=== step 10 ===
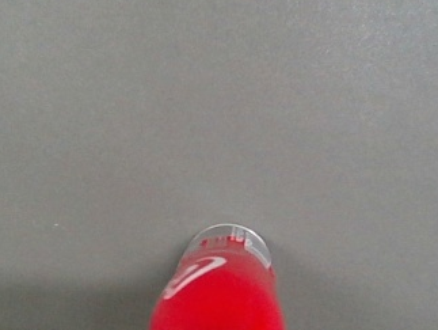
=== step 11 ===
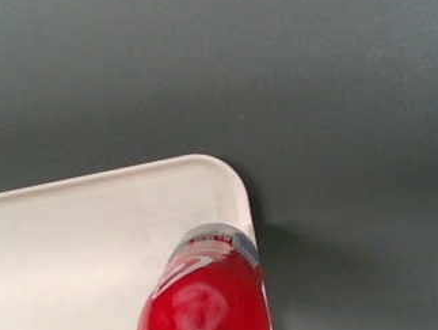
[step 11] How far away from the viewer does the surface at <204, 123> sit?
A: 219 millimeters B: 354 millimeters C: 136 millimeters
B
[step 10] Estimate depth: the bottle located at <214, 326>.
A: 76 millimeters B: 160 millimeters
B
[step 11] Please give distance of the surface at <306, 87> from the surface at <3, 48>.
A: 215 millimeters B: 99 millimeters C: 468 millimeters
A
